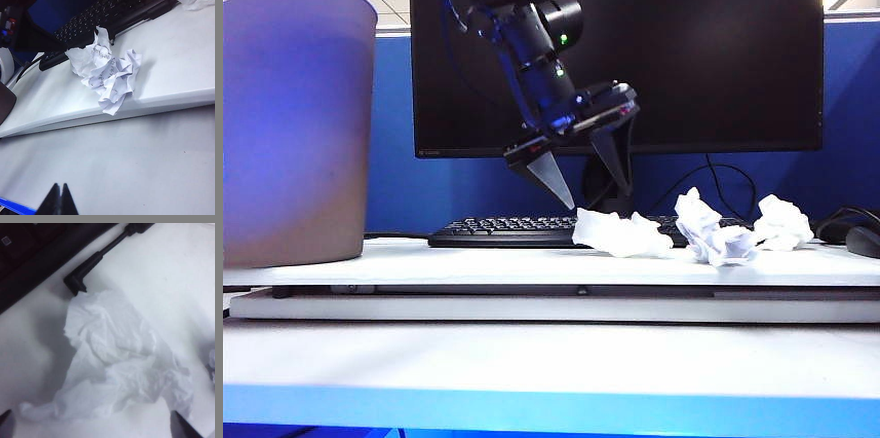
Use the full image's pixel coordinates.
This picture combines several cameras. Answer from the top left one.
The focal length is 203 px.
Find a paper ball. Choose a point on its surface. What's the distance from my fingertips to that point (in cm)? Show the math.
Where the fingertips would meet: pixel (60, 186), depth ≈ 9.6 cm
Paper ball: pixel (106, 71), depth ≈ 25.7 cm
Forward = object depth - fingertip depth = 25.7 - 9.6 = 16.1 cm
Right of the fingertips ≈ 4.3 cm
Down from the fingertips ≈ -8.1 cm
Straight-line distance = √(forward² + right² + down²) = √(16.1² + 4.3² + (-8.1)²) = 18.5 cm
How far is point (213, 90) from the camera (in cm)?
18.2
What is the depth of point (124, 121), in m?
0.307
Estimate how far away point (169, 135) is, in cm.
24.4
